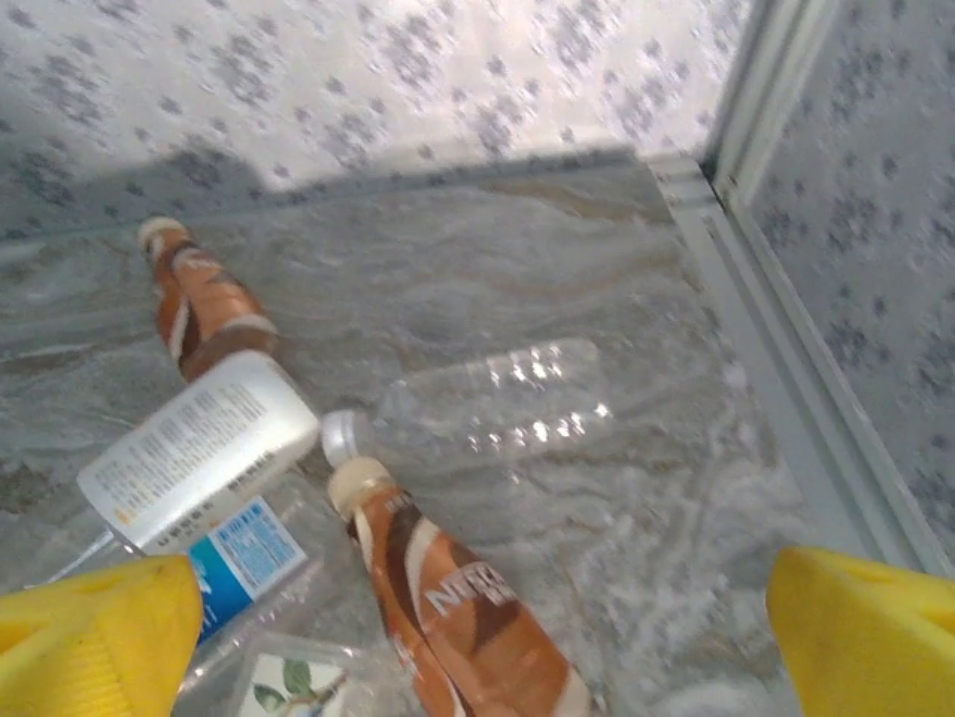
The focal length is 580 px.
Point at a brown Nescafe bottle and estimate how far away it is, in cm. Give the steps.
Pixel: (479, 653)
Edges: (394, 646), (493, 568)
Apparent size = √((493 - 394)² + (646 - 568)²) = 126 px
Actual size ≈ 5.3 cm
Depth = focal length × actual size / apparent size = 580 × 5.3 / 126 = 24.4 cm
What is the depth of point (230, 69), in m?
0.391
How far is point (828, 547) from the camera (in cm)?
31.1
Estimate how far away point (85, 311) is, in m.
0.408
